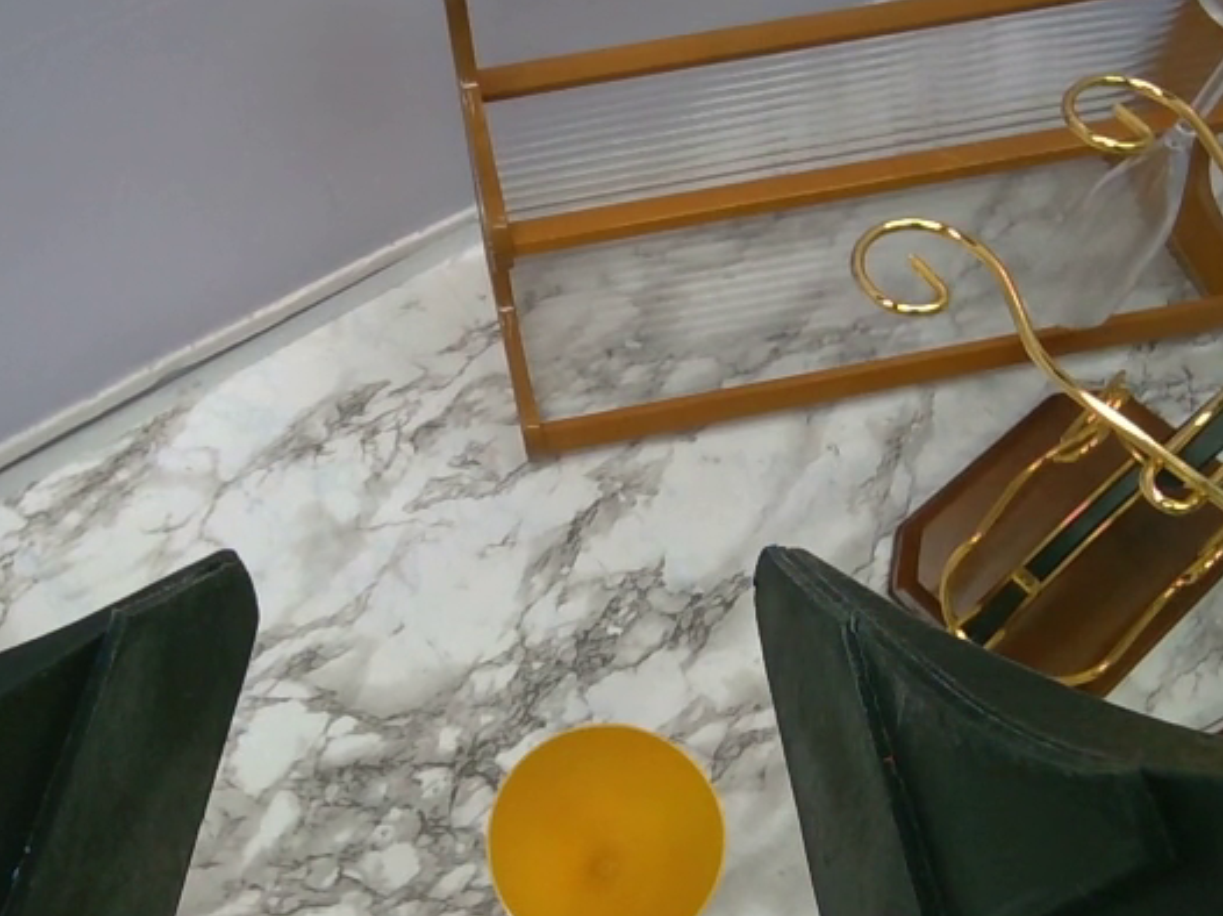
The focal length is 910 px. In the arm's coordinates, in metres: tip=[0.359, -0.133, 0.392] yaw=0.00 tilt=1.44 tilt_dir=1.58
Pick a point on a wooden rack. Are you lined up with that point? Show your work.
Wooden rack: pixel (535, 212)
Where the gripper would land, going straight down: (564, 839)
Error right in the image ≈ -0.010 m
Error up in the image ≈ 0.325 m
Image right, in the arm's axes = (cos(yaw), sin(yaw)) = (cos(0.00), sin(0.00)) = (1.000, 0.000)
Image up, in the arm's axes = (-sin(yaw), cos(yaw)) = (0.000, 1.000)
Move = error right × image right + error up × image up = -0.010 × (1.000, 0.000) + 0.325 × (0.000, 1.000) = (-0.010, 0.325) m
Target = tip + move = (0.359, -0.133) + (-0.010, 0.325) = (0.349, 0.192) m
Distance to move = √((-0.010)² + 0.325²) = 0.325 m
Lined up (within 0.02 m)? 0.325 ≥ 0.02, so no
